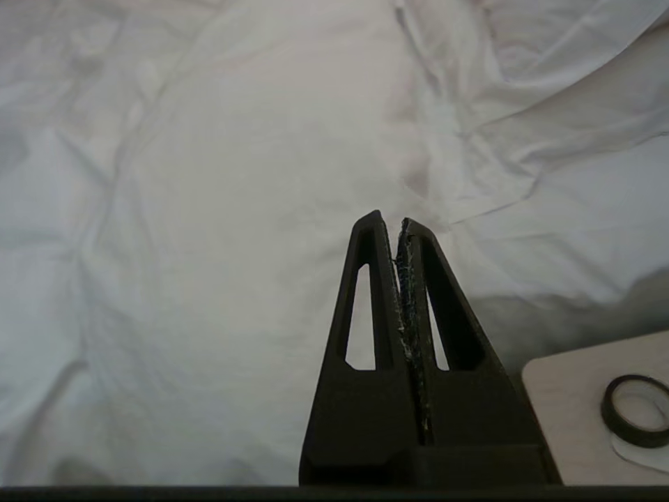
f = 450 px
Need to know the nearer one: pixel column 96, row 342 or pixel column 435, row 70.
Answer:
pixel column 96, row 342
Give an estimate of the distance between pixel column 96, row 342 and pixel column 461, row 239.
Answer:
~33.9 centimetres
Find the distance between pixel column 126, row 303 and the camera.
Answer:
~39.1 centimetres
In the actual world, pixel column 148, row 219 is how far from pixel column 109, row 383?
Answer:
~14.3 centimetres
